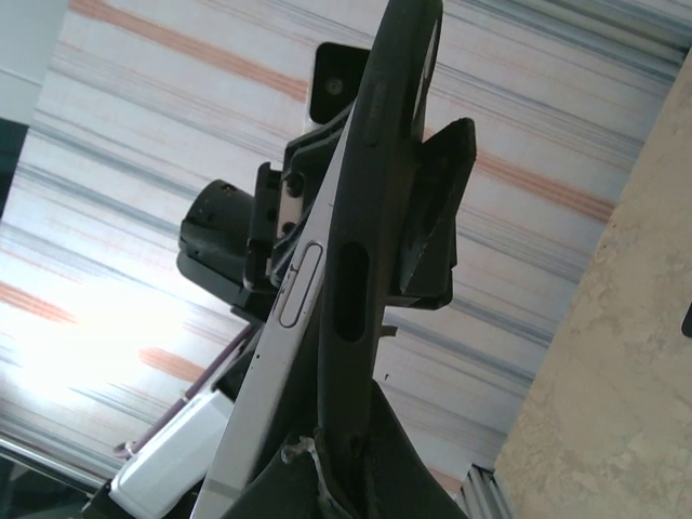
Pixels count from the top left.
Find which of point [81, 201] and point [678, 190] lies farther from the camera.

Point [81, 201] is deeper.

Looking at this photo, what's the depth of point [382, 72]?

Around 3.1 inches.

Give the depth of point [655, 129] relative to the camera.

Estimated at 23.2 inches.

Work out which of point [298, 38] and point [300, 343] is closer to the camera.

Point [300, 343] is in front.

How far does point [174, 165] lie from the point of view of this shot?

The camera is 28.6 inches from point [174, 165].

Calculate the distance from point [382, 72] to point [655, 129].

My estimate is 26.8 inches.

